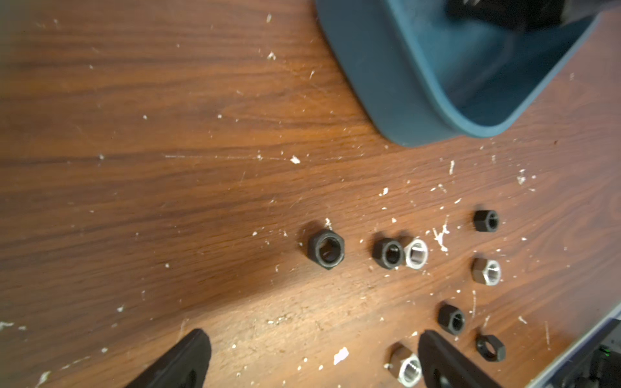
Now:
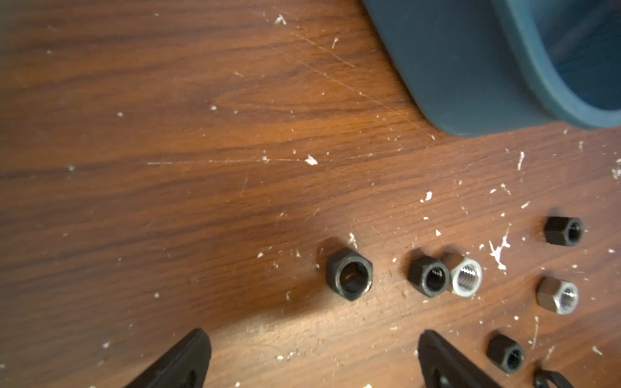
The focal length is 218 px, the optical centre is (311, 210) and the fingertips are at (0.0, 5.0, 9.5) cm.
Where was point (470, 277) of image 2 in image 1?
[419, 253]
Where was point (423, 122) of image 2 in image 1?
[378, 135]
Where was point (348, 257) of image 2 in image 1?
[325, 233]
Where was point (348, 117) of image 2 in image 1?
[322, 129]
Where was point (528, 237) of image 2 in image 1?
[462, 226]
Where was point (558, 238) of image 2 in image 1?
[482, 226]
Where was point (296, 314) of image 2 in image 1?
[283, 284]
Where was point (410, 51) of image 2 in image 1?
[365, 84]
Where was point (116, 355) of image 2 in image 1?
[128, 319]
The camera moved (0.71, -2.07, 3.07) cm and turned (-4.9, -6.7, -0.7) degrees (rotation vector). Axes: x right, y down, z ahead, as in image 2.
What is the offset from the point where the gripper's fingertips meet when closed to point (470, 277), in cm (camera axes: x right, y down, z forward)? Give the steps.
Match in image 1: (419, 253)
Lens distortion: small
With the camera's turn undone = (419, 253) rotated by (4.9, 6.7, 0.7) degrees = (451, 238)
Disparity in y = 238 − 277 = -39 px
Pixels from centre = 238 − 210 = 28 px
Depth = (focal length × move down − pixels from centre × move ahead) ÷ disparity = (218 × (-2.07) − 28 × 3.07) ÷ (-39) = (-451.26 − 85.96) ÷ (-39) = -537.22 ÷ (-39) = 13.8 cm
Right of the camera ≈ 10.1 cm
Down from the camera ≈ 3.9 cm
Offset = (right, down, depth) − fingertips = (10.1, 3.9, 13.8) − (0.0, 5.0, 9.5) = (10.1, -1.1, 4.3) cm
If I closed now, would that point be between the fingertips? no
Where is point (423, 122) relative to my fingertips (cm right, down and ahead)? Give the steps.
Match in image 1: (378, 135)
Lens distortion: small, but non-square pixels can throw off triangulation
Estimated depth ≈ 13.6 cm
Right of the camera ≈ 7.0 cm
Down from the camera ≈ -5.2 cm
Offset = (right, down, depth) − fingertips = (7.0, -5.2, 13.6) − (0.0, 5.0, 9.5) = (7.0, -10.2, 4.1) cm
If I closed now, would that point be between the fingertips? no
